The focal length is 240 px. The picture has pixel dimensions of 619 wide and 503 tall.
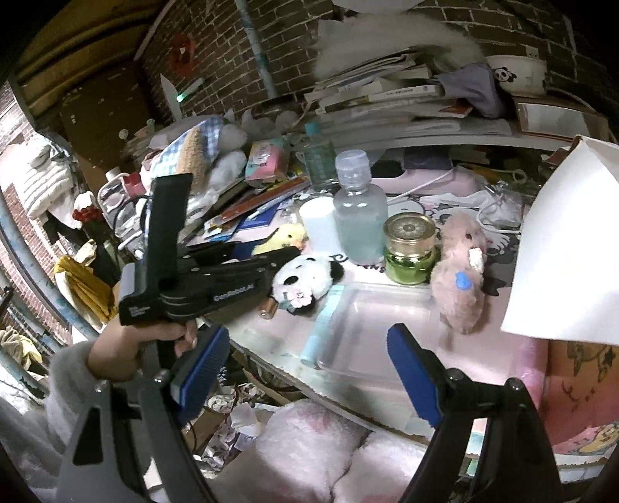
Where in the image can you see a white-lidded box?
[568,248]

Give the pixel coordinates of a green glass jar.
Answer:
(410, 248)

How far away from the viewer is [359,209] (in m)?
0.186

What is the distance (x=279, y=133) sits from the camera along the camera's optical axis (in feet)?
1.656

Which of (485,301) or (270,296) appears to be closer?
(485,301)

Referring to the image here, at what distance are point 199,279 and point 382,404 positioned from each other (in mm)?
159

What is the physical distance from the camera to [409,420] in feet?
0.377

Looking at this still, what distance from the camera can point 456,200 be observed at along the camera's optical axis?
25.1 cm

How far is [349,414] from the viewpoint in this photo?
13.5 centimetres

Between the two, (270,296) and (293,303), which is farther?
(270,296)

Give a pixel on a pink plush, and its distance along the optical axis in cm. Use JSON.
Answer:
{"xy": [460, 279], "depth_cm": 13.4}

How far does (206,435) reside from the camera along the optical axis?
2.045 ft

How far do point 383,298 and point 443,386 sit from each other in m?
0.128

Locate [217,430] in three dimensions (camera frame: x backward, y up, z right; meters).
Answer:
(-0.665, -0.625, -0.340)

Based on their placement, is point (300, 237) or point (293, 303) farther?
point (300, 237)

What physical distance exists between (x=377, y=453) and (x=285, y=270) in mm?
273

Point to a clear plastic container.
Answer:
[371, 329]

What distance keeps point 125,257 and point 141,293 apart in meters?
1.661

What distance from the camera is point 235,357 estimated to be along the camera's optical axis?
0.749 meters

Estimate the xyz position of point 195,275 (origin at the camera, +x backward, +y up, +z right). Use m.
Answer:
(-0.171, -0.011, -0.089)

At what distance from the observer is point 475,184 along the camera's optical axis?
0.792ft
